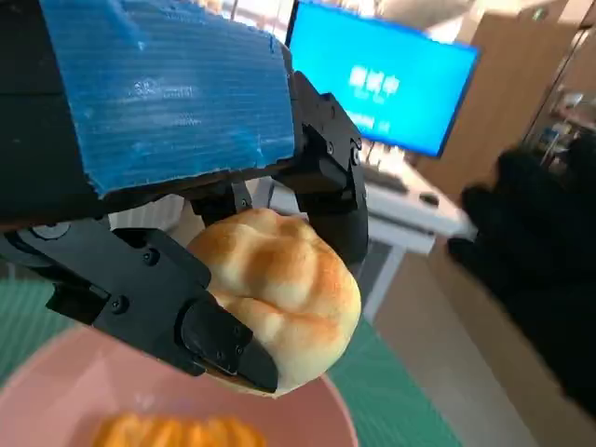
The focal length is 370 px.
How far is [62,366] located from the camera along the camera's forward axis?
0.215 meters

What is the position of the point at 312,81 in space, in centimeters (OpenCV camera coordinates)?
(4.7, -43.1, 108.9)

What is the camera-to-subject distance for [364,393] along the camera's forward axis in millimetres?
383

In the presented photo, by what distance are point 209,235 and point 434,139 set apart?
116.0 centimetres

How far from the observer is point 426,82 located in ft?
3.625

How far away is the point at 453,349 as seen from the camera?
195.7cm

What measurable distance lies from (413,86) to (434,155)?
232 millimetres

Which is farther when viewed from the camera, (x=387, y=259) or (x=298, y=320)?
(x=387, y=259)

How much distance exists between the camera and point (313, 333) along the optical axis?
0.416 ft

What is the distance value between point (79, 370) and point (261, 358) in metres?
0.170

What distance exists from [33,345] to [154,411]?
0.139 m

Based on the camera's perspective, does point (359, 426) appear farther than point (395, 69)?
No

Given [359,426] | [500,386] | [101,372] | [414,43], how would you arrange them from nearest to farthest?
[101,372] < [359,426] < [414,43] < [500,386]

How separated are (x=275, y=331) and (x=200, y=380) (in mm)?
199

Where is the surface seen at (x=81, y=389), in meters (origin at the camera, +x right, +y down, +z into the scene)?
(-0.136, 0.103, 0.228)

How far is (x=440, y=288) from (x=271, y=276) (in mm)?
2719

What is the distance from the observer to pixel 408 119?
114.4cm

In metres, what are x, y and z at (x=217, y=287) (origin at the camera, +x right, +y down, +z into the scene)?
(-0.028, 0.022, 0.130)

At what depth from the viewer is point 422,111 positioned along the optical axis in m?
1.135

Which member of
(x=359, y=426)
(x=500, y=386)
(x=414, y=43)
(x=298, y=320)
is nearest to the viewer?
(x=298, y=320)

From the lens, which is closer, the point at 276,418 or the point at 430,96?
the point at 276,418

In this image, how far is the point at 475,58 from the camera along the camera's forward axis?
1.079m

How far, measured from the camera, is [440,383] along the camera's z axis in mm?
1673
